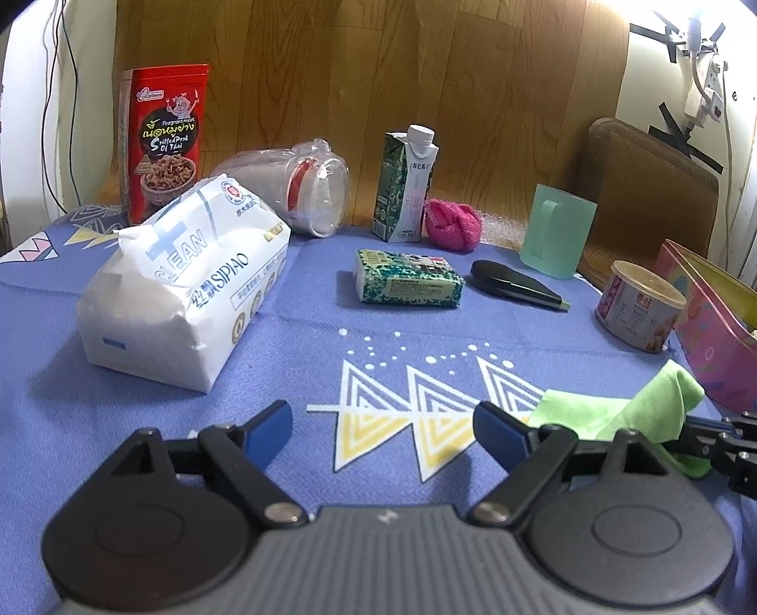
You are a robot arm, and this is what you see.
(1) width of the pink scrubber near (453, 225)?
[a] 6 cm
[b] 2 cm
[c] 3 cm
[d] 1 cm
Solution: [a] 6 cm
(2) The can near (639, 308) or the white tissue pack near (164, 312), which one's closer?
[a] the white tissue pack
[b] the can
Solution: [a] the white tissue pack
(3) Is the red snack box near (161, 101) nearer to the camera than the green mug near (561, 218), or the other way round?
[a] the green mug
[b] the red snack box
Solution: [b] the red snack box
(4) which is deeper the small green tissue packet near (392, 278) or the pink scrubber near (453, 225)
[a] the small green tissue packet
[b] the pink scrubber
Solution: [b] the pink scrubber
